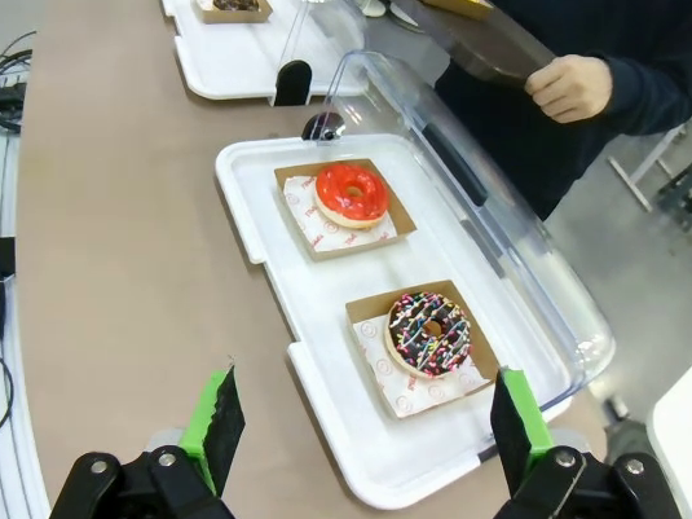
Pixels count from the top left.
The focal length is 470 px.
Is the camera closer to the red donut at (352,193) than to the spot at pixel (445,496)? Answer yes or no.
no
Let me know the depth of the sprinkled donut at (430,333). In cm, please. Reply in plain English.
Depth: 47.1 centimeters.
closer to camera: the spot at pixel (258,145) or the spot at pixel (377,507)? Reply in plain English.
The closer one is the spot at pixel (377,507).
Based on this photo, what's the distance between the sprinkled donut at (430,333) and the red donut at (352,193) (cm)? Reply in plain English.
I get 20.0 centimeters.
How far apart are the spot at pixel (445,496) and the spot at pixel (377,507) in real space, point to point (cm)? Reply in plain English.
Just about 7.2 centimeters.
